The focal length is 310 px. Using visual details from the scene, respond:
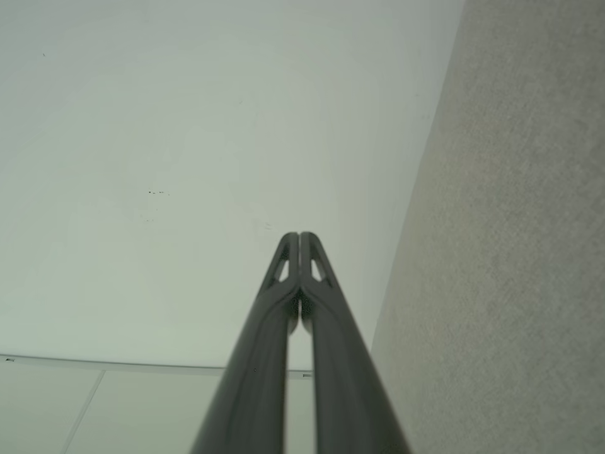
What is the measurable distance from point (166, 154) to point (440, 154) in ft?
1.694

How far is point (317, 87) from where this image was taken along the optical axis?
0.535 meters

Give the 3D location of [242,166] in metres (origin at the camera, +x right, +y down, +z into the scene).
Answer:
(-0.123, -0.125, 0.624)

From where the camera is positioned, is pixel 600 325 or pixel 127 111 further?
pixel 127 111

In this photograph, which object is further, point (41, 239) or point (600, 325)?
point (41, 239)

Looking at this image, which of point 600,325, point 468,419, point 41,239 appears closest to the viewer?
point 600,325

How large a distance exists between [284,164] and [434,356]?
17.32 inches

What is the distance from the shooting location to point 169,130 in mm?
583

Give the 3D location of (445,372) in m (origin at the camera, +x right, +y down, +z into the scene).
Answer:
(0.133, 0.136, 0.286)

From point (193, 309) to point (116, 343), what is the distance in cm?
28.5

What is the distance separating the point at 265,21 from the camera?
18.75 inches

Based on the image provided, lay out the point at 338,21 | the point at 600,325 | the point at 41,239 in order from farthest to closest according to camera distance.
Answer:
the point at 41,239
the point at 338,21
the point at 600,325

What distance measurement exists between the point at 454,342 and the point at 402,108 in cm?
42.9

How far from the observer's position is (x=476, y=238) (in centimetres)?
23.5

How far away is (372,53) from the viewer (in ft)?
1.646

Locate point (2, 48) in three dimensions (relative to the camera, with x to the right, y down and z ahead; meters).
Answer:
(-0.497, -0.297, 0.469)

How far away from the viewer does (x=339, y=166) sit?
0.625 metres

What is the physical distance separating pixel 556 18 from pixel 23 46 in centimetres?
70.1

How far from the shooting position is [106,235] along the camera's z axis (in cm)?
67.4

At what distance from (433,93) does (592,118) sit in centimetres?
44.8

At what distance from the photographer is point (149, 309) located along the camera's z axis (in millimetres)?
785

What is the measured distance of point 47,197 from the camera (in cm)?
62.0

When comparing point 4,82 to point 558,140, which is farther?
point 4,82
